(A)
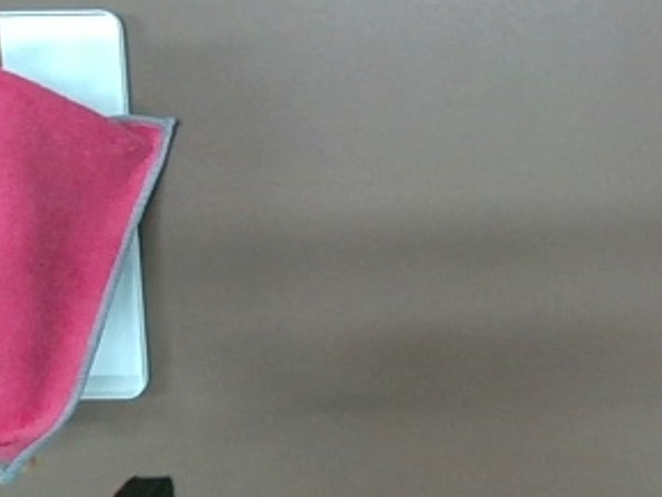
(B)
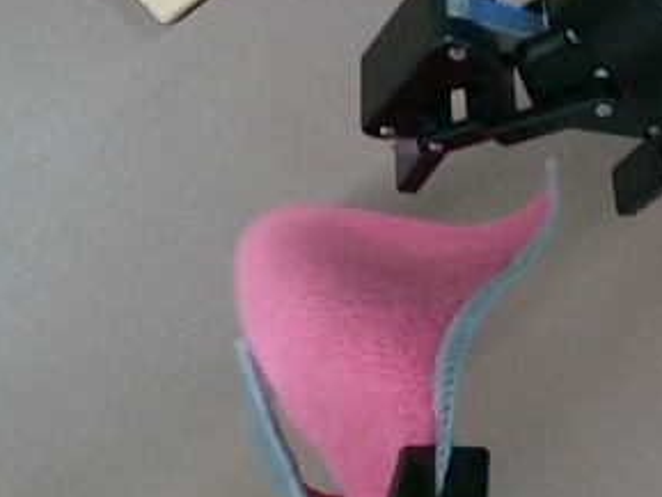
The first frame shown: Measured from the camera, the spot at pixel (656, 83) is 509 mm away.
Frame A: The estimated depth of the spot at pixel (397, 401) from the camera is 581 mm.
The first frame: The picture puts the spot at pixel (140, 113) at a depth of 566 mm.
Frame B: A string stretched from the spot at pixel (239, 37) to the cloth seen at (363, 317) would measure 402 mm.
